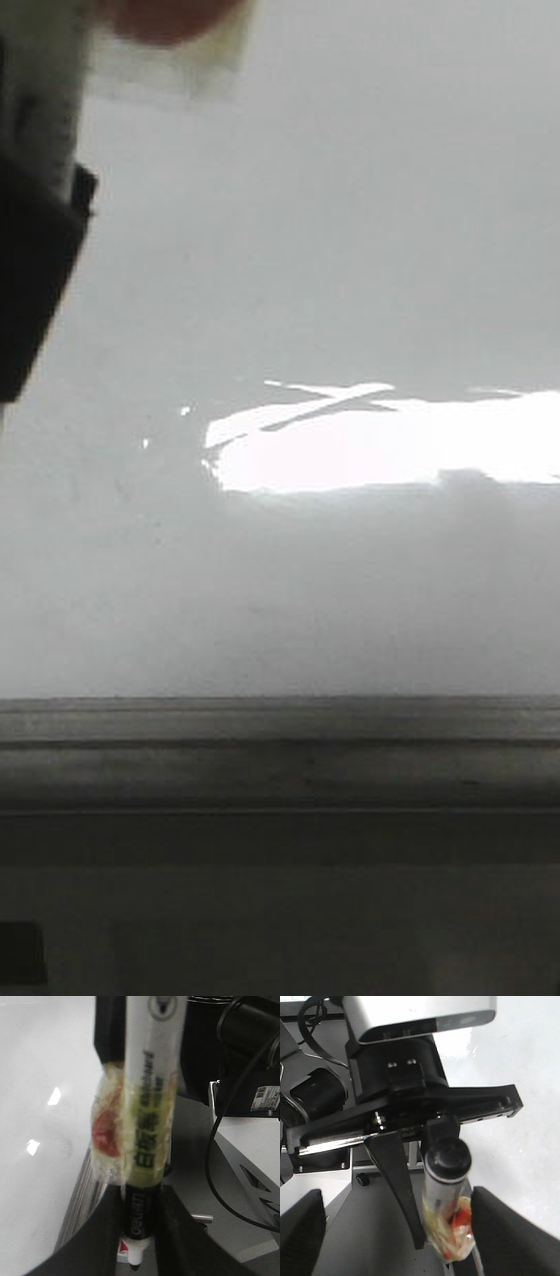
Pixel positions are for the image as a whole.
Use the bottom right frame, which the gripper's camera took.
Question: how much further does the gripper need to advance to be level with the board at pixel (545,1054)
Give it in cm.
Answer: 27.0 cm.

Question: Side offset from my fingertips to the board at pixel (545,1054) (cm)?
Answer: 18.4 cm to the right.

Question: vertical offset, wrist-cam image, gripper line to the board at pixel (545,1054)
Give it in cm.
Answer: 3.2 cm up.

